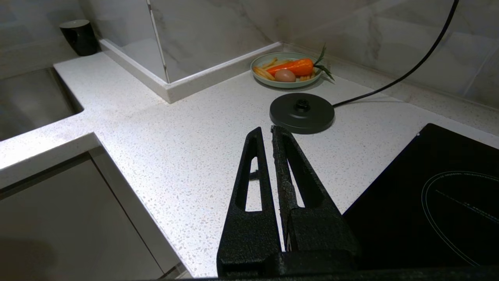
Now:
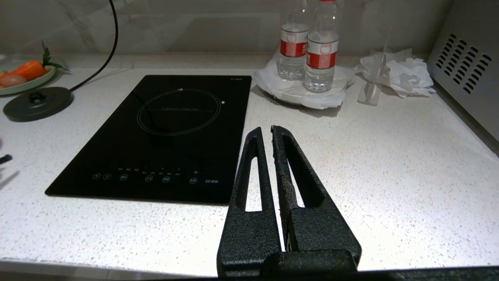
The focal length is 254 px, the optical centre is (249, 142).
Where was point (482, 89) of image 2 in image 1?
out of view
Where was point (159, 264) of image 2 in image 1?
out of view
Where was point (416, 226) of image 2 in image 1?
out of view
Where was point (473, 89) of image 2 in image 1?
out of view
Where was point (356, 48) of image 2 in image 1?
out of view
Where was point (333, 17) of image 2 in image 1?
out of view
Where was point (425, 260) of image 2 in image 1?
out of view
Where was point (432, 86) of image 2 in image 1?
out of view
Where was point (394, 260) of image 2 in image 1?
out of view
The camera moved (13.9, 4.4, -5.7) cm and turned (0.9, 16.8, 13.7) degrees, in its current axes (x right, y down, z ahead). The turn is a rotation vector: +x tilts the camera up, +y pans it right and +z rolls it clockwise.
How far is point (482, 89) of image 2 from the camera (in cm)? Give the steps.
Match in image 1: out of view, so can't triangulate
Depth by eye ≈ 47.0 cm
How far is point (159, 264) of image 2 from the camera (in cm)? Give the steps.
Match in image 1: out of view, so can't triangulate
Depth by eye ≈ 31.9 cm
